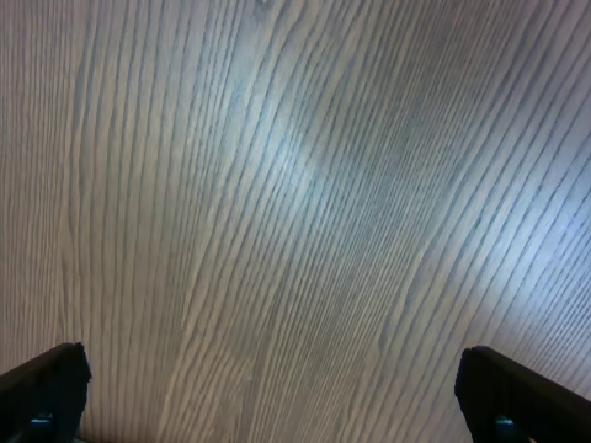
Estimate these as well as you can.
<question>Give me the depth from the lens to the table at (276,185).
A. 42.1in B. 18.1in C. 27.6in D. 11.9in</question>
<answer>D.</answer>
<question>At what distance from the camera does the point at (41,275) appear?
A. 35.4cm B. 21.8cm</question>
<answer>A.</answer>
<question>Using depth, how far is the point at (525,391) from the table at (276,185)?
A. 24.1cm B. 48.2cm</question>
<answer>A.</answer>
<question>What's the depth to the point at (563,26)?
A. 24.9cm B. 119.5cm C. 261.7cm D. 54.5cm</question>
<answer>A.</answer>
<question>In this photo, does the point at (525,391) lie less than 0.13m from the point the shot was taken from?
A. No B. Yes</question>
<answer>B.</answer>
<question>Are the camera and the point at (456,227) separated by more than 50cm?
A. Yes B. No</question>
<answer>B.</answer>
